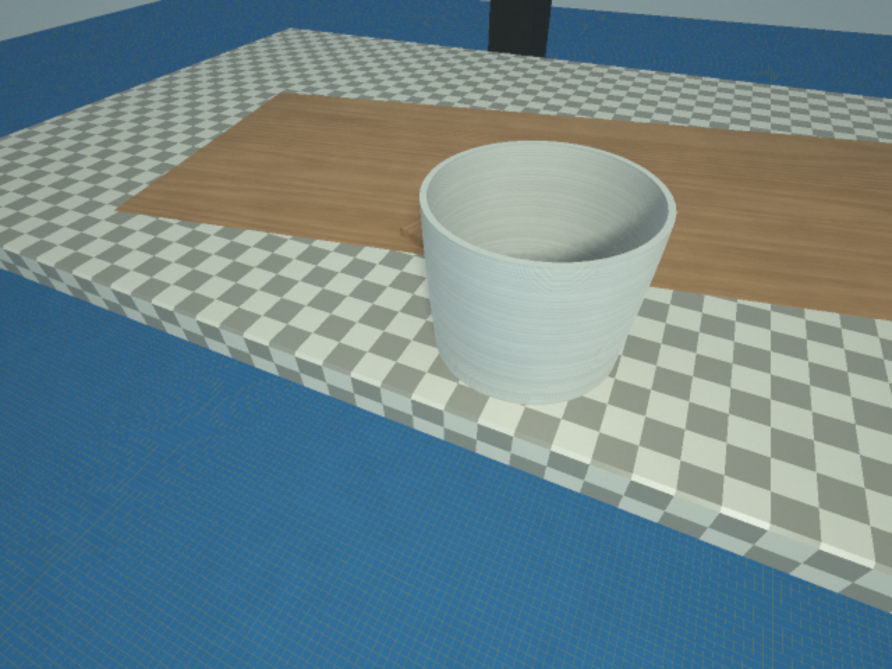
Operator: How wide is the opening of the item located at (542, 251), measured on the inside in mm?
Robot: Approx. 105 mm.
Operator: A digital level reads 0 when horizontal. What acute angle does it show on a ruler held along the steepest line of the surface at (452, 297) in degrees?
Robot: Approx. 87 degrees.
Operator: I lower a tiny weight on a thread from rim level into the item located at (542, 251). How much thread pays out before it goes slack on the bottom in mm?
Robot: Approx. 80 mm.
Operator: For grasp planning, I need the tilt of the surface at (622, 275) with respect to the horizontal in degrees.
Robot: Approx. 89 degrees.
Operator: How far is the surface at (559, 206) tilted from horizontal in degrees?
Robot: Approx. 87 degrees.
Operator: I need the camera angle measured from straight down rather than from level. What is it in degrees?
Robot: Approx. 46 degrees.
